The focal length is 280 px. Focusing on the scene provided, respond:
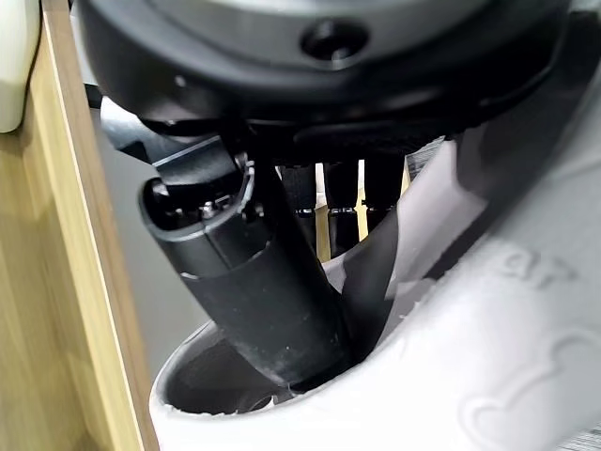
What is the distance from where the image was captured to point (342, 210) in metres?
0.151

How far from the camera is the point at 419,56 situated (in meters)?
0.043

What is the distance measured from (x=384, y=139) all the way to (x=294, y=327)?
0.158 feet

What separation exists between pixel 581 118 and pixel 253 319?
0.233 feet

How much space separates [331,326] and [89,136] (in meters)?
0.220

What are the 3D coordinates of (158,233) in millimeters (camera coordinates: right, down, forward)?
(-27, 0, 56)

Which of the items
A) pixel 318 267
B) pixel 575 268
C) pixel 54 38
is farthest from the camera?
pixel 54 38

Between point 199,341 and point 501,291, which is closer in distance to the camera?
point 501,291

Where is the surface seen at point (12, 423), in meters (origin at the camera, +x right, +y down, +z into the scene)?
(-0.316, 0.209, 0.307)

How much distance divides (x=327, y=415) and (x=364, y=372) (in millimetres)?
13

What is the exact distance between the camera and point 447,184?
0.236ft

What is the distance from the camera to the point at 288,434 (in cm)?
6.7

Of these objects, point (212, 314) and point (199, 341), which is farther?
point (199, 341)

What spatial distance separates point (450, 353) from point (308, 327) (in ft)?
0.102

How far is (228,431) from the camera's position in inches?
2.87

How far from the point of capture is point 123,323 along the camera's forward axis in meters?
0.202

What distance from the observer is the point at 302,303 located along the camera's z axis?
67 millimetres

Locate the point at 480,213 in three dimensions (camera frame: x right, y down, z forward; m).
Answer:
(0.041, -0.005, 0.064)

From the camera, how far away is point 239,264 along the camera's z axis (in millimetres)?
58

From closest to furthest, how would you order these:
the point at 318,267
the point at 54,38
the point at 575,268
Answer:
the point at 575,268, the point at 318,267, the point at 54,38

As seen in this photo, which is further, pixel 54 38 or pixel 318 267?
pixel 54 38

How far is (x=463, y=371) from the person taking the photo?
53 millimetres

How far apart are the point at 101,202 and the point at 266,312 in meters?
0.192
